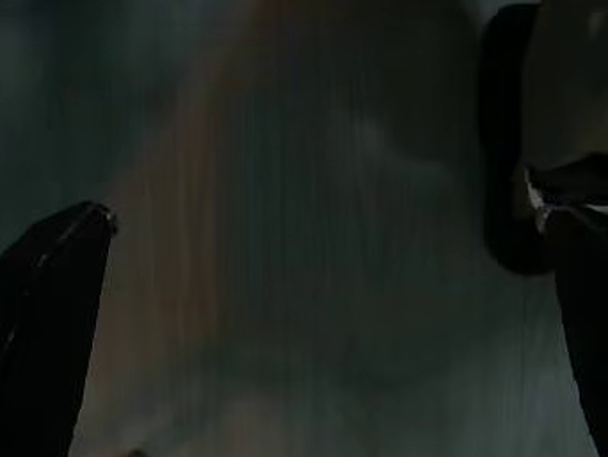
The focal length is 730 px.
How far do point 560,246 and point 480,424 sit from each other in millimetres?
519

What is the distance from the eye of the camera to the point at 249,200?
0.577m

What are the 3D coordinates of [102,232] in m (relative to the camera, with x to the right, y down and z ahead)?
(-0.030, 0.001, 0.107)

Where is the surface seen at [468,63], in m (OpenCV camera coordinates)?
(0.122, -0.122, 0.530)

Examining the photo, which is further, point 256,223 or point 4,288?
point 256,223

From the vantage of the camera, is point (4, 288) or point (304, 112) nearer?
point (4, 288)

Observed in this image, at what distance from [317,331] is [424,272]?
0.098m

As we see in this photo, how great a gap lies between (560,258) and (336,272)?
0.476 m

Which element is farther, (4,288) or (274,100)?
(274,100)

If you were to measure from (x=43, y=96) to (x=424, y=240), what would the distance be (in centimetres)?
32.7

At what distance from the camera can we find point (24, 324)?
79 mm

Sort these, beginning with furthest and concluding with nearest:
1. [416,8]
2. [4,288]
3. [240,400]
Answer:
[240,400]
[416,8]
[4,288]

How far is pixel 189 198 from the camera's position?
0.583 metres

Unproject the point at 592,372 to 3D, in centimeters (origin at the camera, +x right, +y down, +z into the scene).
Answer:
(3.8, 1.9, 9.8)

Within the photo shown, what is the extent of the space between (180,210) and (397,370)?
216 mm

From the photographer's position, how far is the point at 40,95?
57.7cm

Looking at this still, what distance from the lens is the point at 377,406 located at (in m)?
0.602

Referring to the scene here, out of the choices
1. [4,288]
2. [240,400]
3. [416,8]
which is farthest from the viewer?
[240,400]

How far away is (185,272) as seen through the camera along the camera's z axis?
0.597m

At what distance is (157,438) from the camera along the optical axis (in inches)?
24.71

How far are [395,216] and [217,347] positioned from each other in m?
0.183

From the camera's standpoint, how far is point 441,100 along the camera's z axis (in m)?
0.540

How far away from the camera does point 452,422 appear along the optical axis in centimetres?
59.7
